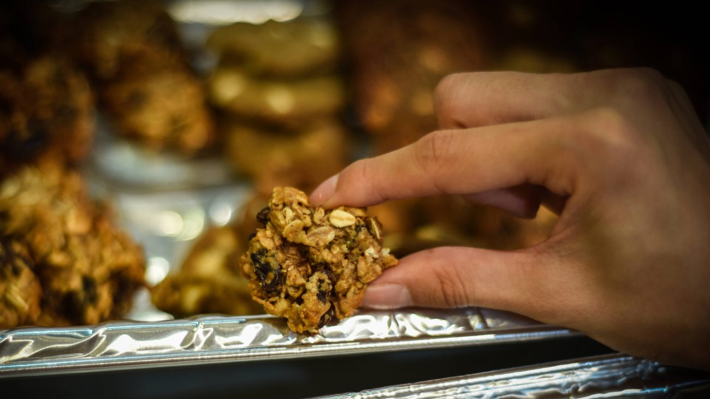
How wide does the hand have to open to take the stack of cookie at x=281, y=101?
The width across the stack of cookie at x=281, y=101 works out to 0.048 metres.

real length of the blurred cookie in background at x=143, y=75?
The length of the blurred cookie in background at x=143, y=75 is about 0.070 metres.

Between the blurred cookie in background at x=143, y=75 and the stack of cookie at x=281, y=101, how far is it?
The stack of cookie at x=281, y=101 and the blurred cookie in background at x=143, y=75 are 0.054 metres apart.

